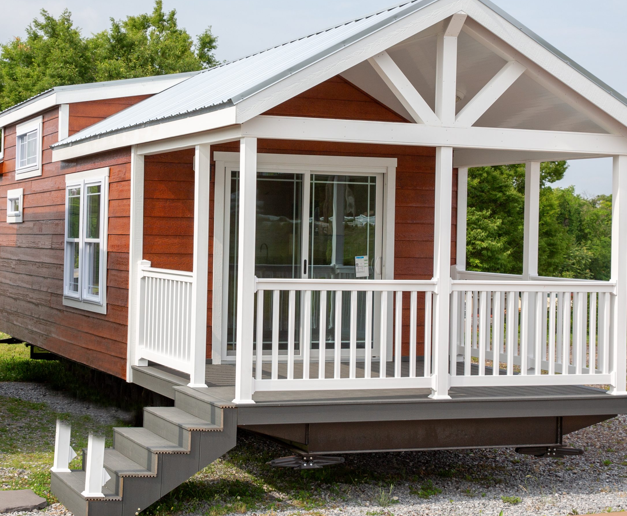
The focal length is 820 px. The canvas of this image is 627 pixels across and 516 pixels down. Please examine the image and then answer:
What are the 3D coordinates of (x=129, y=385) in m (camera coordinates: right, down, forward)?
(-2.12, 1.47, 9.46)

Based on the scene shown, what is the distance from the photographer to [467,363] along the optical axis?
21.6 feet

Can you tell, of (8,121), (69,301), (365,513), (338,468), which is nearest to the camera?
(365,513)

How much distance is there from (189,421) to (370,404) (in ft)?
4.52

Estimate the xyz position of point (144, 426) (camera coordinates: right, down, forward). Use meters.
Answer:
(-1.40, 1.39, 6.81)

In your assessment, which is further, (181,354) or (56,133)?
(56,133)

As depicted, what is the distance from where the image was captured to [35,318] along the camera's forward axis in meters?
11.6

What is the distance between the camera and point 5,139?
44.9 ft

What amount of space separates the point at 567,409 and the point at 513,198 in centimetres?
2259

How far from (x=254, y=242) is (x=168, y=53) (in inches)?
891

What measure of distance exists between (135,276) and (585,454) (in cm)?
513

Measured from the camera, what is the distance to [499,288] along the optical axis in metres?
6.59

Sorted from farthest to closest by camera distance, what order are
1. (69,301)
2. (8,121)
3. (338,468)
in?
(8,121) > (69,301) > (338,468)

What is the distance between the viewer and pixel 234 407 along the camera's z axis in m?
5.95

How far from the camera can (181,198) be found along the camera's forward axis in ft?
27.5

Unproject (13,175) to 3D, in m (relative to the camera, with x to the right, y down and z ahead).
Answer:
(-4.72, -1.29, 12.92)

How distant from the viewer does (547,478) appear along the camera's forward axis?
301 inches

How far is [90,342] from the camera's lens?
9.39 m

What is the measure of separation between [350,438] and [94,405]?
18.2ft

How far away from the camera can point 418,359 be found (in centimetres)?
886

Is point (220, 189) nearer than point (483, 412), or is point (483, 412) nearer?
point (483, 412)

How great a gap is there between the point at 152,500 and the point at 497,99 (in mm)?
4233

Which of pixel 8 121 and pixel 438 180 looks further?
pixel 8 121
